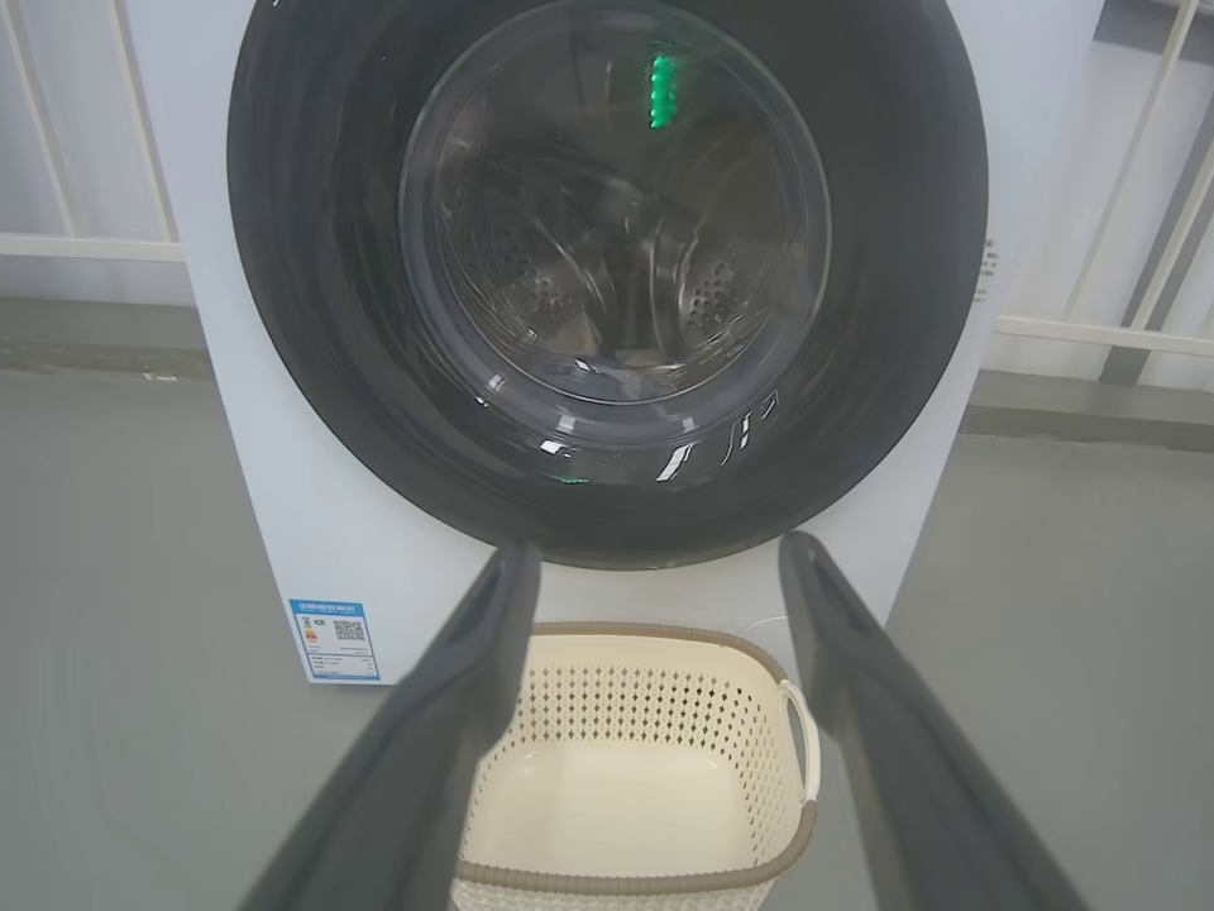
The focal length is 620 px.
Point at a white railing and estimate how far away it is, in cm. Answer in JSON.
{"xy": [66, 244], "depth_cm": 116.0}
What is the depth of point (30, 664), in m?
0.636
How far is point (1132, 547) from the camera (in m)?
1.069
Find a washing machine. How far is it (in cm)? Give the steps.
Pixel: (601, 235)
Edge pixels: (208, 341), (985, 341)
Apparent span = 985 - 208 = 777 px
Actual span ≈ 59.6 cm
Distance from the camera = focal length · actual span / apparent span = 620 · 59.6 / 777 = 47.6 cm
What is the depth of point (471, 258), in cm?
45.8
